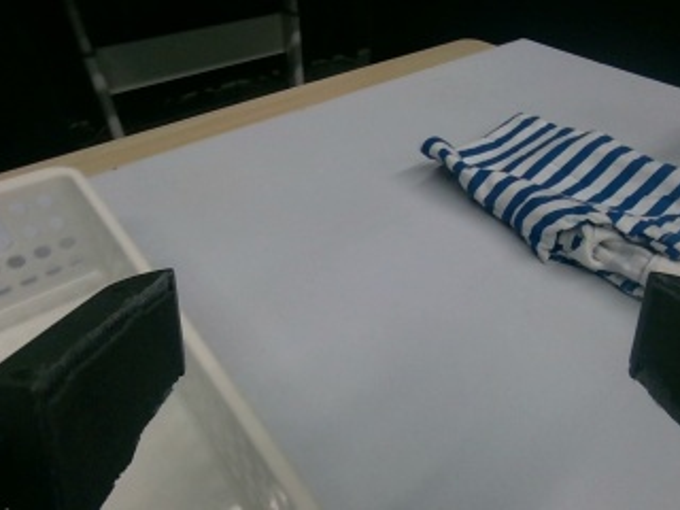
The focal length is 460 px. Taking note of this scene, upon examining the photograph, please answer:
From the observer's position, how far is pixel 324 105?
19.78 inches

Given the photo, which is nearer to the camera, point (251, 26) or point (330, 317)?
point (330, 317)

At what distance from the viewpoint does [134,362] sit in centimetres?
7.3

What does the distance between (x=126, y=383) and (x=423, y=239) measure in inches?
11.13

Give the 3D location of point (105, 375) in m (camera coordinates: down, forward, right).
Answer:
(0.017, 0.065, -0.032)

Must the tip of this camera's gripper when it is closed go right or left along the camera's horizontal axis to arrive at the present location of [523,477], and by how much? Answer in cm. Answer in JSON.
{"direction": "right", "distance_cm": 6.8}

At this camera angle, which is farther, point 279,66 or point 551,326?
point 279,66

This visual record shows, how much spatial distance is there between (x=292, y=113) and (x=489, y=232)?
257 mm

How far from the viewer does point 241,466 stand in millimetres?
182

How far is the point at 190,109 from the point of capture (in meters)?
1.910

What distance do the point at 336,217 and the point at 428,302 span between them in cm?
10.7

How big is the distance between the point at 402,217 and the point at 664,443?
214mm

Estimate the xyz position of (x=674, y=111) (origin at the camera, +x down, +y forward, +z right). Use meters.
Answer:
(-0.157, 0.480, 0.366)

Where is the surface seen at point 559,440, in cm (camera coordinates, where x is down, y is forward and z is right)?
(9.1, 22.0, 10.8)

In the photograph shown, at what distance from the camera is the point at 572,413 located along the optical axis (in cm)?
23.0

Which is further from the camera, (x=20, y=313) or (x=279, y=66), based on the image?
(x=279, y=66)

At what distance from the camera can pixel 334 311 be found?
0.286 m

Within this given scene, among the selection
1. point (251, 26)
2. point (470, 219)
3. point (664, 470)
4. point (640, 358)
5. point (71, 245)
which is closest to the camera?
point (640, 358)

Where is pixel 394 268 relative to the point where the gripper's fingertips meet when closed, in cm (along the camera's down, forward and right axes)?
(0.3, 20.1, 2.1)

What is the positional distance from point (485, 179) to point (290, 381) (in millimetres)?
206

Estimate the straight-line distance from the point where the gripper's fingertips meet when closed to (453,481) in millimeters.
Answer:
141

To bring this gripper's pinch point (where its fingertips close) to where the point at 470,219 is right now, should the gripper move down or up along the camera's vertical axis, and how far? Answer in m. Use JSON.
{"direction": "up", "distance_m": 0.034}

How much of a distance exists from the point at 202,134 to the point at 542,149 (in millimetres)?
341

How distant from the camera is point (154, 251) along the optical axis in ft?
1.095

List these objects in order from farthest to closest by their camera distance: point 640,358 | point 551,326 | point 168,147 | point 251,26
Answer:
point 251,26 > point 168,147 > point 551,326 > point 640,358

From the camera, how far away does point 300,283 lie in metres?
0.305

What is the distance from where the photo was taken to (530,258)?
31.7 cm
